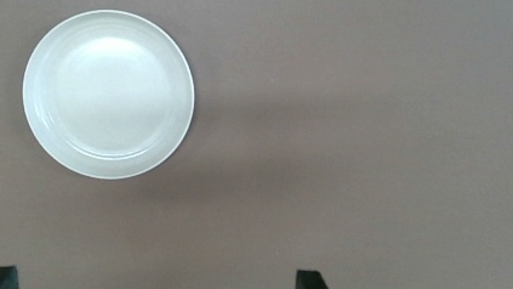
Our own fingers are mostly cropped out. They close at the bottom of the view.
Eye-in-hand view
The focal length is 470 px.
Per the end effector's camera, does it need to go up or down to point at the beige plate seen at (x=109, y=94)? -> up
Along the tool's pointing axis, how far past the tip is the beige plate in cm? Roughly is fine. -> 41 centimetres
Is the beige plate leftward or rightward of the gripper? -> left
